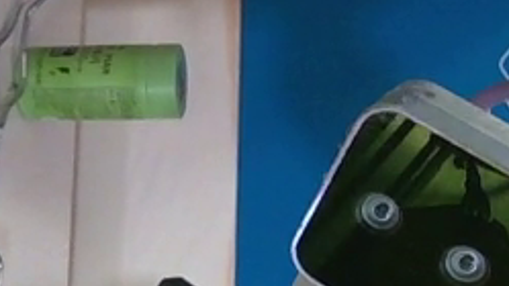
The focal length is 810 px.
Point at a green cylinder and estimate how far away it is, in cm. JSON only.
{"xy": [76, 80], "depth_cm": 52.1}
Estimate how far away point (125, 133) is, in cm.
74.0
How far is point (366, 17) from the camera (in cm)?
72.3
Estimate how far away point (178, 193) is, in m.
0.724
